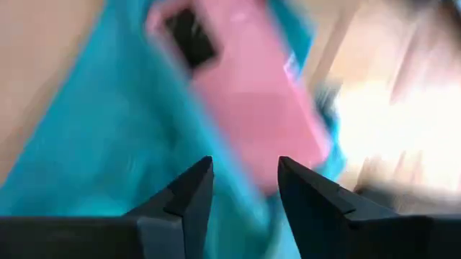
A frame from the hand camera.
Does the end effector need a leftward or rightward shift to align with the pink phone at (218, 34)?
left
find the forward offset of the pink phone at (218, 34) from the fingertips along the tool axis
9.1 cm
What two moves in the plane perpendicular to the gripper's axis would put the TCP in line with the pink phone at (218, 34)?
left by 1.9 cm and up by 6.1 cm
